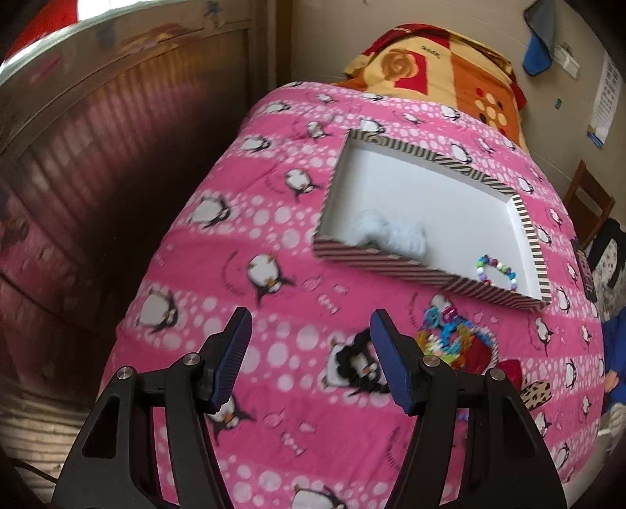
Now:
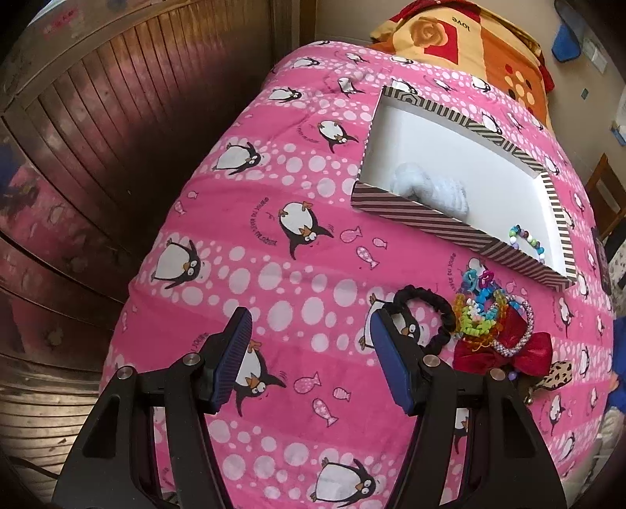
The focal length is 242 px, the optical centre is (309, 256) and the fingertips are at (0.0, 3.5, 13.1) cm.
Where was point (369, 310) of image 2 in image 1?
[330, 353]
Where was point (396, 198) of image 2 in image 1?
[353, 247]
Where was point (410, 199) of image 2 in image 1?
[367, 246]
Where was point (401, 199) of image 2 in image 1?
[358, 247]
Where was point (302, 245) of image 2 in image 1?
[267, 295]
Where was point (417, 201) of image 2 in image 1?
[374, 248]
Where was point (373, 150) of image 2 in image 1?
[337, 197]
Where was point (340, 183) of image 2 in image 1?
[304, 233]
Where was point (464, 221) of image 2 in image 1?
[423, 262]
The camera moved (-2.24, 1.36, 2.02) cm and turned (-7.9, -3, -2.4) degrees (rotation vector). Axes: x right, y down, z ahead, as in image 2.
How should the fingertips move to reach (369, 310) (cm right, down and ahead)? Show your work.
In image 1: (330, 353)
Lens distortion: small
Corrected for the turn = (330, 353) rotated by (7.9, 3, 2.4) degrees = (338, 317)
Disparity in x = 338 − 369 = -31 px
Pixels from centre = 338 − 309 = 29 px
Depth = (focal length × move right − pixels from centre × move ahead) ÷ disparity = (242 × (-2.24) − 29 × 2.02) ÷ (-31) = (-542.08 − 58.58) ÷ (-31) = -600.66 ÷ (-31) = 19.4 cm
Right of the camera ≈ 5.0 cm
Down from the camera ≈ 4.5 cm
Offset = (right, down, depth) − fingertips = (5.0, 4.5, 19.4) − (0.0, 3.5, 13.1) = (5.0, 1.0, 6.3) cm
Between the fingers? no
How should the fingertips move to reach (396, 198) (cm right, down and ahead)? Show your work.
In image 1: (353, 247)
Lens distortion: too large to triangulate
Estimated depth ≈ 19.2 cm
Right of the camera ≈ 7.4 cm
Down from the camera ≈ -4.9 cm
Offset = (right, down, depth) − fingertips = (7.4, -4.9, 19.2) − (0.0, 3.5, 13.1) = (7.4, -8.4, 6.1) cm
Between the fingers? no
